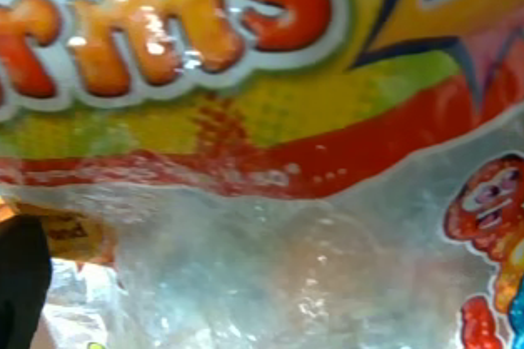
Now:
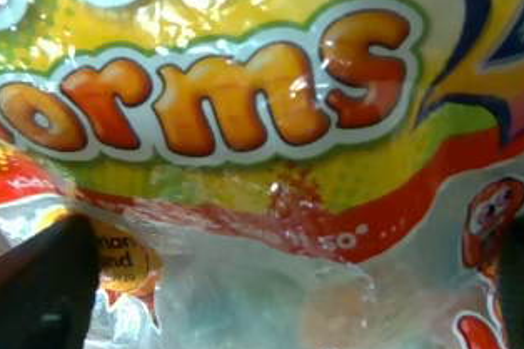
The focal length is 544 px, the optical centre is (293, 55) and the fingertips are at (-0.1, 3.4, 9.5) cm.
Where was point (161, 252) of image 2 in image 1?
[110, 220]
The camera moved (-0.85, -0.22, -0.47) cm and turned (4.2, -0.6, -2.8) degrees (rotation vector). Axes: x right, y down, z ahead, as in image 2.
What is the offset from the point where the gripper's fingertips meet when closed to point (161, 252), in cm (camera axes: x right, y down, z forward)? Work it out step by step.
In image 1: (110, 220)
Lens distortion: small
Without the rotation = (110, 220) rotated by (-4.2, 0.6, 2.8) degrees = (103, 255)
Shift in x = 103 − 161 = -58 px
Pixels from centre = 103 − 293 = -190 px
Depth = (focal length × move right − pixels from centre × move ahead) ÷ shift = (544 × (-0.85) − (-190) × (-0.47)) ÷ (-58) = (-462.4 − 89.3) ÷ (-58) = -551.7 ÷ (-58) = 9.5 cm
Right of the camera = (x − centre x) × depth ÷ focal length = (161 − 293) × 9.5 ÷ 544 = -2.3 cm
Down from the camera = (y − centre y) × depth ÷ focal length = (252 − 55) × 9.5 ÷ 544 = 3.4 cm
Offset = (right, down, depth) − fingertips = (-2.3, 3.4, 9.5) − (-0.1, 3.4, 9.5) = (-2.2, 0.0, 0.0) cm
Is that point where the fingertips would close? maybe
